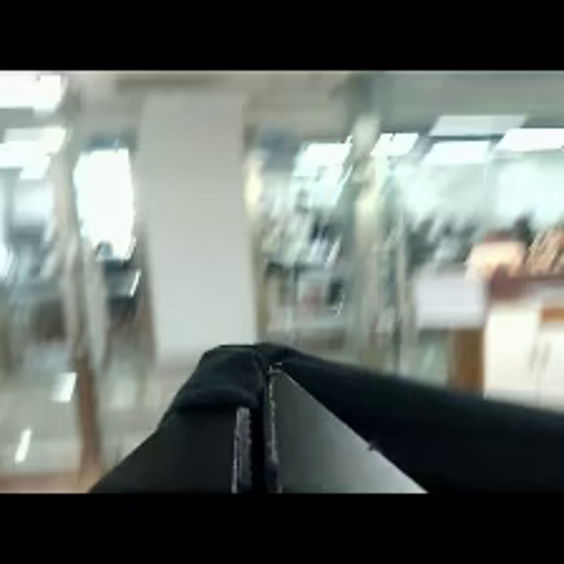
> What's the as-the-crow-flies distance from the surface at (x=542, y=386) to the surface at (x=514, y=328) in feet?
It comes to 0.9 ft.
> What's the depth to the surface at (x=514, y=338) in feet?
I'd say 7.5 ft.
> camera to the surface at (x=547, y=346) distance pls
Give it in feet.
Roughly 7.5 ft.
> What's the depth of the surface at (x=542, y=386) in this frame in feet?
Depth: 7.6 ft.
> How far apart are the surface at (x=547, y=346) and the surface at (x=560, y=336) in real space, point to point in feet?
Around 0.2 ft, point to point.
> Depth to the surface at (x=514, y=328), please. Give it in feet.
That's 7.5 ft.
